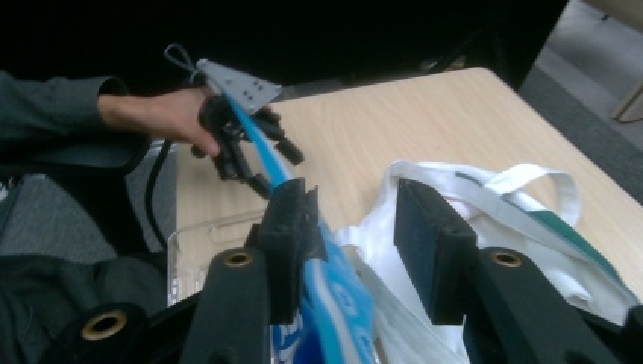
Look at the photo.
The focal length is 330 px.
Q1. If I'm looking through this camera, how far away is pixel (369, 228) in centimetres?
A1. Approximately 36.7cm

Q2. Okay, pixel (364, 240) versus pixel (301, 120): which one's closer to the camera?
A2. Pixel (364, 240)

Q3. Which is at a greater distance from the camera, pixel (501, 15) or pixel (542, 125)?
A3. Pixel (501, 15)

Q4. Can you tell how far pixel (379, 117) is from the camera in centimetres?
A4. Approximately 54.8cm

